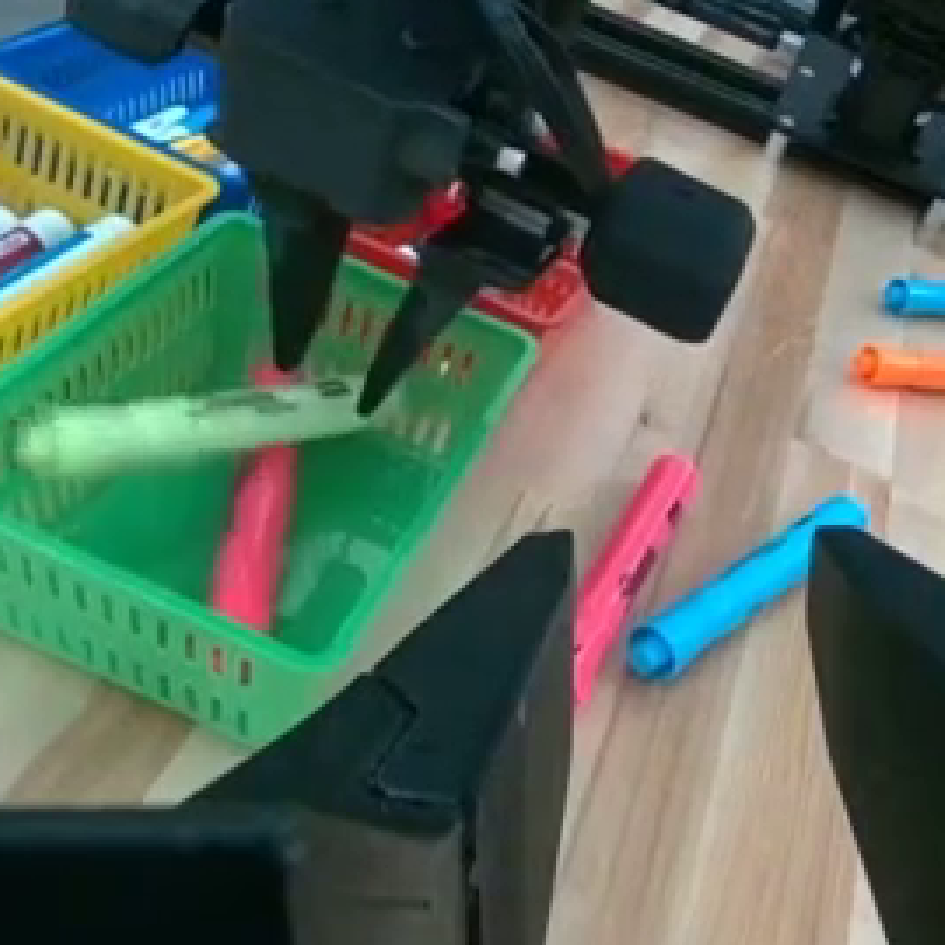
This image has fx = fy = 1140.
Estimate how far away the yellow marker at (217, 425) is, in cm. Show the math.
True size ≈ 9.2 cm
Edge pixels: (17, 448), (355, 410)
Size in pixels = √((355 − 17)² + (448 − 410)²) = 340 px
Distance from the camera = focal length × true size / size in pixels = 1140 × 9.2 / 340 = 30.8 cm
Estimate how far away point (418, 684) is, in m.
0.073
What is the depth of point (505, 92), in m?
0.258
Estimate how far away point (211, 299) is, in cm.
37.0
